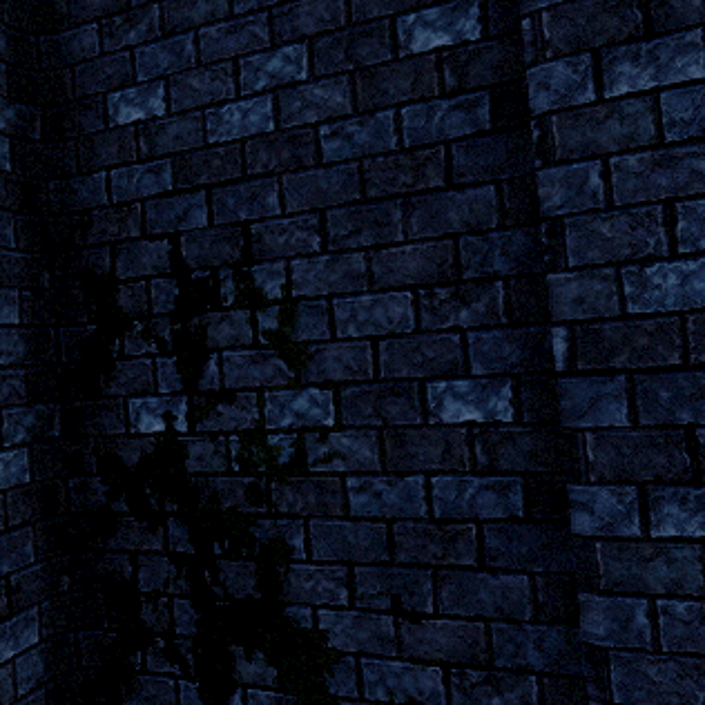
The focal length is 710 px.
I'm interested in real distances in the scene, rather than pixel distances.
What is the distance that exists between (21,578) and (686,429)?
115 inches

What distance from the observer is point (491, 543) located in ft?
9.81

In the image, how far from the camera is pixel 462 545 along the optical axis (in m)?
3.02

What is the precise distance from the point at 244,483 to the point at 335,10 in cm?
217

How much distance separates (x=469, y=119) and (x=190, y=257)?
1408mm

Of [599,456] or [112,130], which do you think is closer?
[599,456]

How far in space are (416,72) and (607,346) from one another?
4.52 ft

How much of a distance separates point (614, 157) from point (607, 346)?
0.65 meters

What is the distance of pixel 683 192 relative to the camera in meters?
2.47

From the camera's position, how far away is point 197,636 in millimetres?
3410

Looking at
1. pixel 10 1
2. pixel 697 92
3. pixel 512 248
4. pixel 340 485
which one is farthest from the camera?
pixel 10 1

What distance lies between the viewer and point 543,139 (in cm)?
261

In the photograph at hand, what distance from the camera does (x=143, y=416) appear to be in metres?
3.46

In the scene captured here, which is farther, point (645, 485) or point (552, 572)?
point (552, 572)

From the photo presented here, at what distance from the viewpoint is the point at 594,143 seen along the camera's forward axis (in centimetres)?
254

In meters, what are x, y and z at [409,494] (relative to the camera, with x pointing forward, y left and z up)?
(3.08, -0.22, -0.59)

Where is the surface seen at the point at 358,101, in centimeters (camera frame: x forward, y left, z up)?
(308, -1, 110)

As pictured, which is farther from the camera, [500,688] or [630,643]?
[500,688]

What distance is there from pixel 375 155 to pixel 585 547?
174 centimetres

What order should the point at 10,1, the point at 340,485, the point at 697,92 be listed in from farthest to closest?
the point at 10,1 > the point at 340,485 > the point at 697,92

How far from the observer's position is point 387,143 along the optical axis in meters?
3.05

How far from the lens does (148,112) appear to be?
3.40 metres

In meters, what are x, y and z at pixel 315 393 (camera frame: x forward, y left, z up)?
(3.19, 0.18, -0.18)
